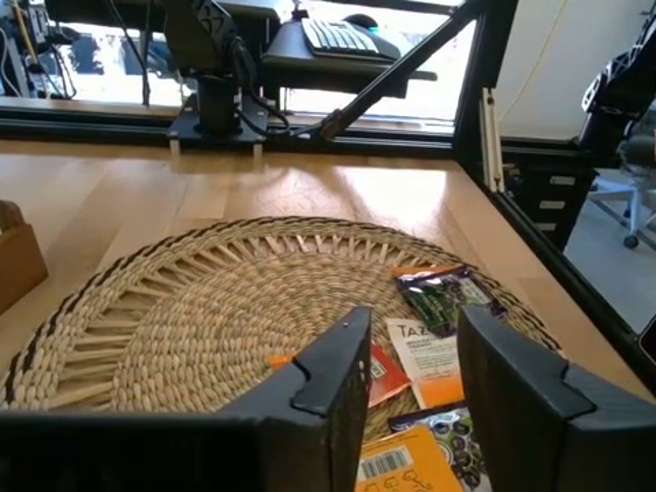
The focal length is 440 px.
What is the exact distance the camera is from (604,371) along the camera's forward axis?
0.316 metres

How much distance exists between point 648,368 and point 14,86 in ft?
7.461

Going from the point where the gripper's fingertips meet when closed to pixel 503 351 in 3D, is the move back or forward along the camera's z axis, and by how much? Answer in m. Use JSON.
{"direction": "back", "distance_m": 0.032}

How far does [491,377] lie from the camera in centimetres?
7.9

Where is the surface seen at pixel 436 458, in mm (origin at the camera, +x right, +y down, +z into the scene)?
(59, 115, 233)

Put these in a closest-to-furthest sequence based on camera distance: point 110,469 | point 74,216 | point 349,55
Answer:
point 110,469
point 74,216
point 349,55

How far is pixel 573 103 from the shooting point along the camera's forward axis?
3.003 metres

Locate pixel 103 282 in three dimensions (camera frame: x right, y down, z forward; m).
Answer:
(-0.174, 0.028, 0.361)

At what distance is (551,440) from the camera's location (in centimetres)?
5.9

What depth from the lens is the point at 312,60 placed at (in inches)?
32.88

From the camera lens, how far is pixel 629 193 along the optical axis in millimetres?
2196

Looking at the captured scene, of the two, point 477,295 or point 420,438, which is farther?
point 477,295

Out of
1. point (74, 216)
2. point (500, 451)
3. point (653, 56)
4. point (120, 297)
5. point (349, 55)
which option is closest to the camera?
point (500, 451)

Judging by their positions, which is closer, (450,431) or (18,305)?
(450,431)

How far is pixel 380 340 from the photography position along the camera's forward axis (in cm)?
32.4

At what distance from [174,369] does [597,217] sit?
98.22 inches

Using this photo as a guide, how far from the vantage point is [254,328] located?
1.082ft

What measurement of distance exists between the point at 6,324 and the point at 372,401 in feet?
0.846

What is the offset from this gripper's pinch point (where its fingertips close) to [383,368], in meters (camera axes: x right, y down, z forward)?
(0.017, 0.062, 0.185)

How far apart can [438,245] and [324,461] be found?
415 mm

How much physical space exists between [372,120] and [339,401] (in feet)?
2.279

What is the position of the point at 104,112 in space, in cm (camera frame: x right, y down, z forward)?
(-31.3, -18.8, 65.3)

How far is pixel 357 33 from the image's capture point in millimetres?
1022

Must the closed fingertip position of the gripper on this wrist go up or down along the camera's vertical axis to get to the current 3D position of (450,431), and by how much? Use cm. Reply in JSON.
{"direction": "down", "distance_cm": 8.8}

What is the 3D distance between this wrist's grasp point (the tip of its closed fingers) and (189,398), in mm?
210

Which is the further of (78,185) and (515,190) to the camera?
(515,190)

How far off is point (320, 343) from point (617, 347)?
1.164 ft
